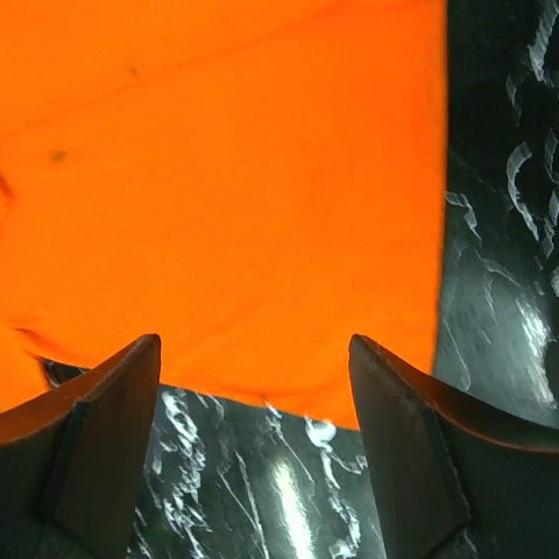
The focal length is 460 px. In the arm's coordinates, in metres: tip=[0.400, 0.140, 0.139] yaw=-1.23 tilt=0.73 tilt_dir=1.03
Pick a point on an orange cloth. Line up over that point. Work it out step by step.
Orange cloth: at (211, 175)
Where the gripper would land: (367, 253)
Gap right in the image ≈ -0.103 m
Gap up in the image ≈ 0.039 m
Image right, in the arm's axes = (cos(yaw), sin(yaw)) = (cos(-1.23), sin(-1.23)) = (0.334, -0.942)
Image up, in the arm's axes = (-sin(yaw), cos(yaw)) = (0.942, 0.334)
Move = gap right × image right + gap up × image up = -0.103 × (0.334, -0.942) + 0.039 × (0.942, 0.334) = (0.002, 0.110) m
New position = tip + move = (0.400, 0.140) + (0.002, 0.110) = (0.402, 0.250) m
Length of the move = √(0.002² + 0.110²) = 0.110 m
Lined up before moving (within 0.02 m)? 0.110 ≥ 0.02, so no
